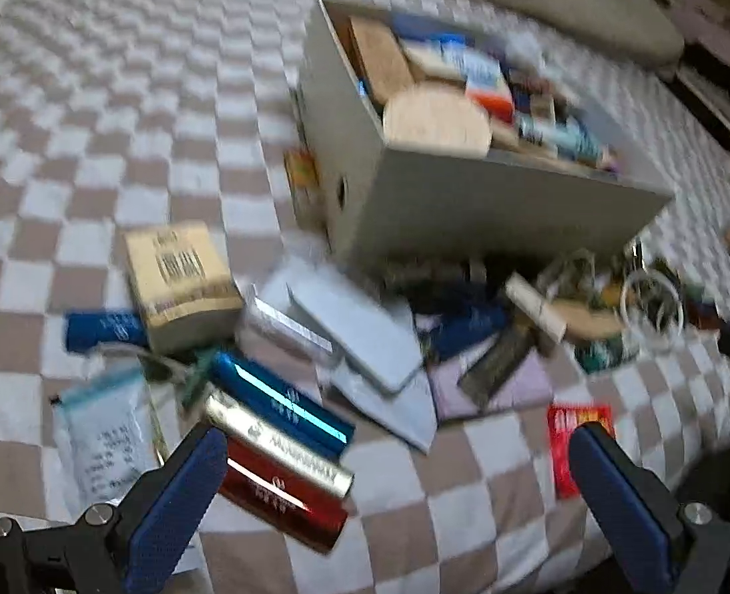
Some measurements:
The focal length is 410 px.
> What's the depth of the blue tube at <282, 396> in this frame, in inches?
It's 7.9 inches away.
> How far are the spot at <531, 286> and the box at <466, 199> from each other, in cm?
Somewhere around 10.5 centimeters.
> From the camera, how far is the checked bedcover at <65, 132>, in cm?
The camera is 26.4 centimeters from the checked bedcover at <65, 132>.
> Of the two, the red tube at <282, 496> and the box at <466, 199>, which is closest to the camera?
Pretty sure it's the red tube.
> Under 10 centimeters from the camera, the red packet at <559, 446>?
no
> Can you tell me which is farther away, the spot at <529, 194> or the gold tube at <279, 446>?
The farther one is the spot at <529, 194>.
